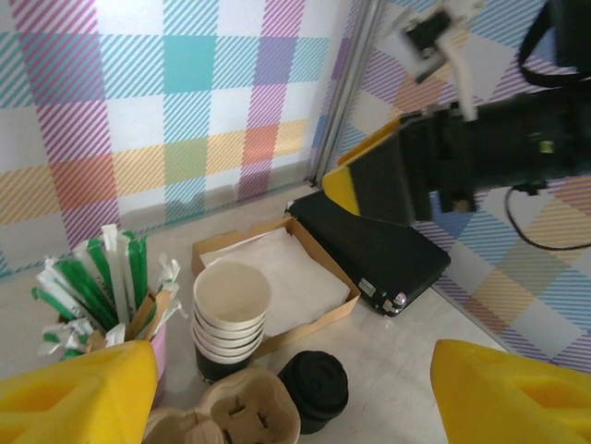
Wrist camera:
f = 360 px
[request] In this gripper-camera shot, is the cup carrier located at 249,421 positioned more than 200 mm from the fingertips, measured point to point?
A: No
B: Yes
[reply] B: Yes
[request] which direction should the gripper slide sideways so it gets farther from the black lids located at 314,388?
A: left
B: right
[reply] A: left
